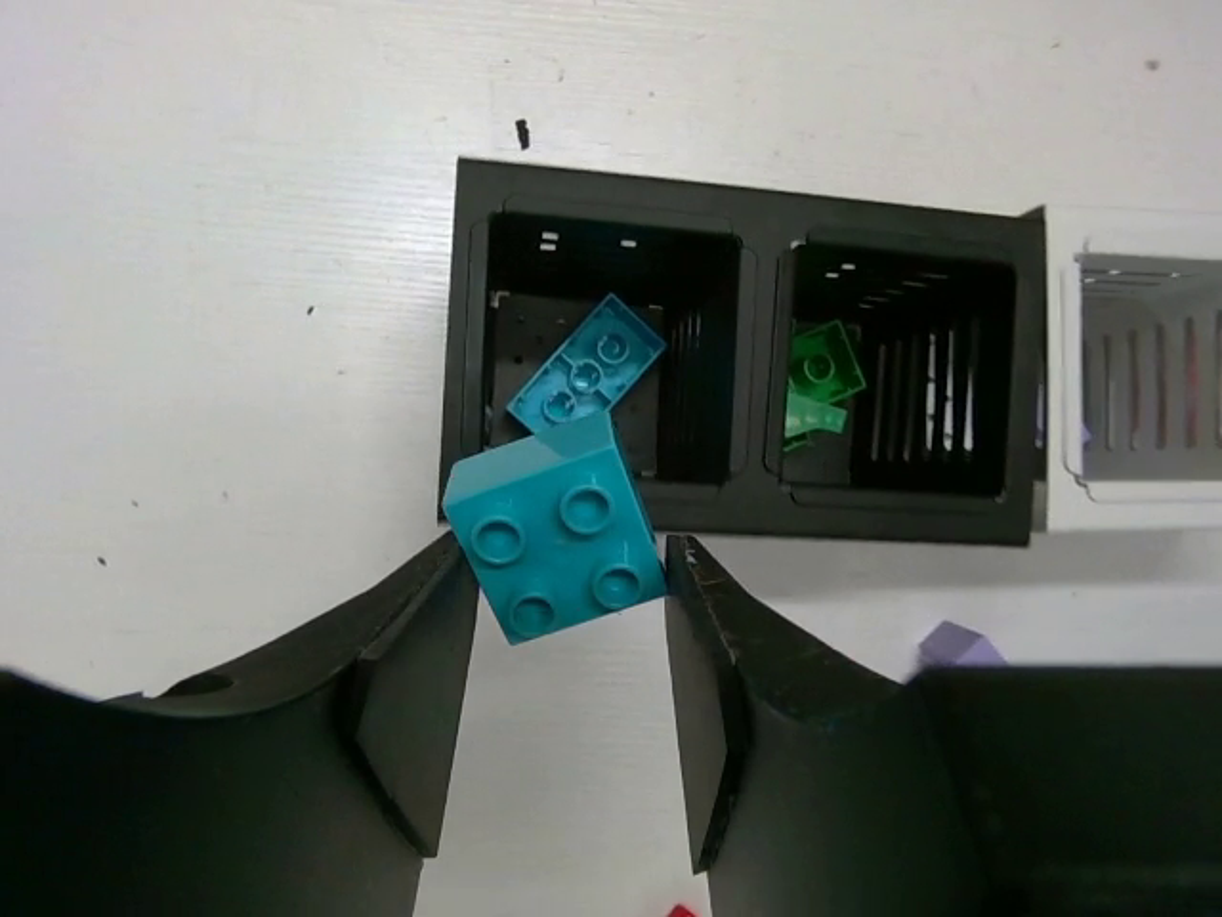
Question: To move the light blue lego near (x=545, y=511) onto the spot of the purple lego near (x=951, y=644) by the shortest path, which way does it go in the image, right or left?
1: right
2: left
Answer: 1: right

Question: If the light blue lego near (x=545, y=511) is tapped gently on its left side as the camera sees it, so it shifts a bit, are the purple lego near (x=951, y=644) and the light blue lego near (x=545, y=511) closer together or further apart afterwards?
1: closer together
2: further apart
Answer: 1: closer together

